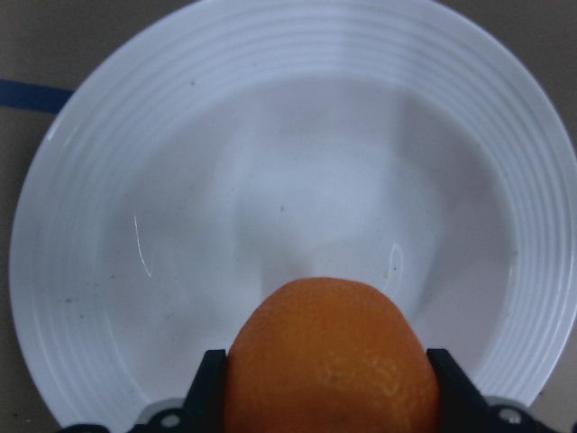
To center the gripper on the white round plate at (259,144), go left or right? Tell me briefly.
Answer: Left, that's it.
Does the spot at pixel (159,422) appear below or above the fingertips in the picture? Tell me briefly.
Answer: In the picture, the spot at pixel (159,422) is below the fingertips.
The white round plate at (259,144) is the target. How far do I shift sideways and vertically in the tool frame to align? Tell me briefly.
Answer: You'd move 2.4 cm left and 8.5 cm up.
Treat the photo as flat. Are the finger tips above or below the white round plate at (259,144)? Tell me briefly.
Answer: The finger tips appear below the white round plate at (259,144) in the photo.
